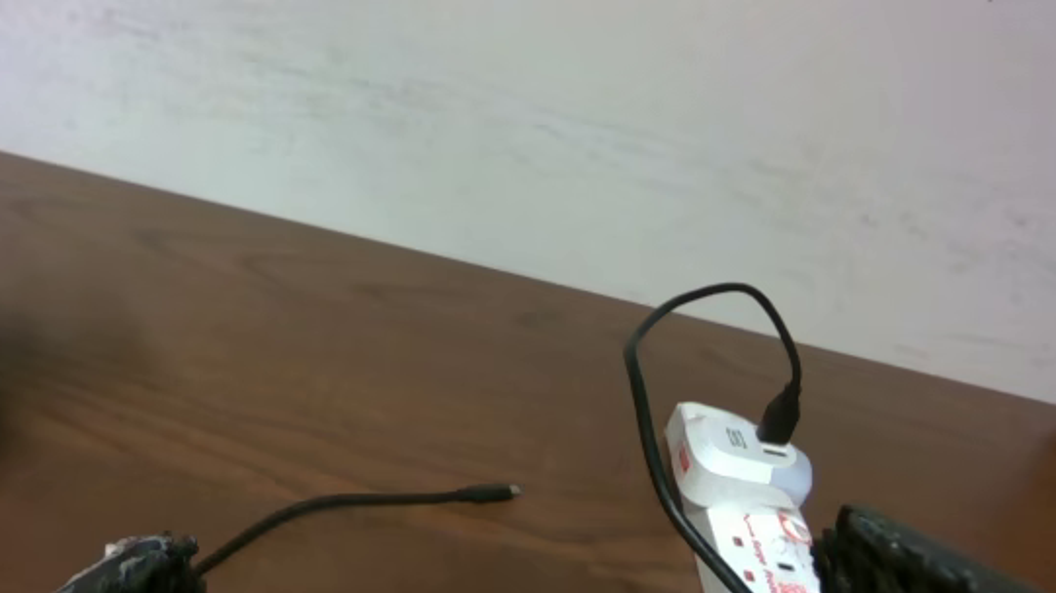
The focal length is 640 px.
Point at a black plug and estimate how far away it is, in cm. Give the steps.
Position in the image: (781, 412)
Opposite edges: (769, 443), (793, 387)
Span in the image = sqrt((793 - 769)**2 + (443 - 387)**2) = 61 px
True span ~ 3.4 cm
Distance = focal length * true span / span in the image = 640 * 3.4 / 61 = 35.7 cm
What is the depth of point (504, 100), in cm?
55.2
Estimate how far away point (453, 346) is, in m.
0.48
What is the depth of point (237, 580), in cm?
27.1
